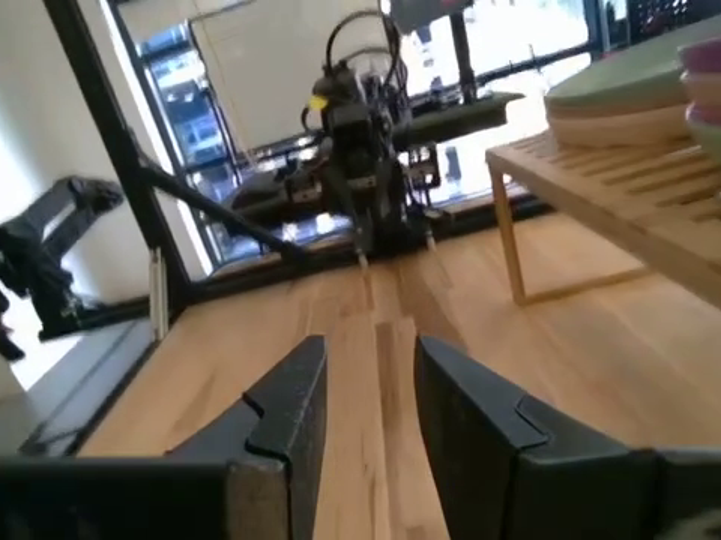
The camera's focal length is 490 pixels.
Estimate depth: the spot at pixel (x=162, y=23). Close to 3.113 m.
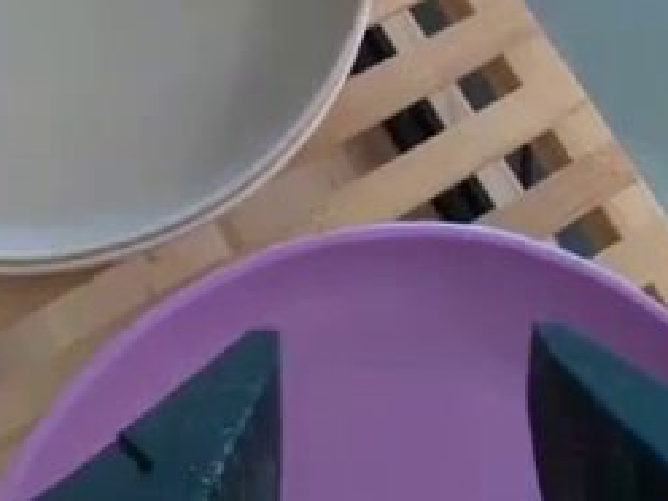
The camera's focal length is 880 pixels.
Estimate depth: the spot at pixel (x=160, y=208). Close to 0.221 m.
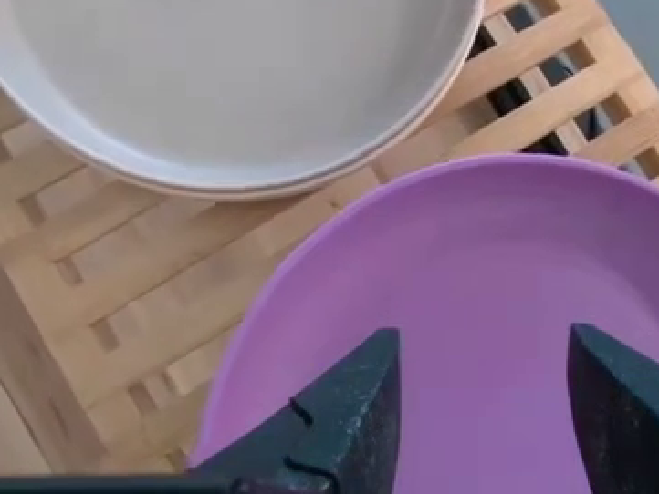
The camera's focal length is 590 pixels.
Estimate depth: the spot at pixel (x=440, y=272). Close to 0.185 m.
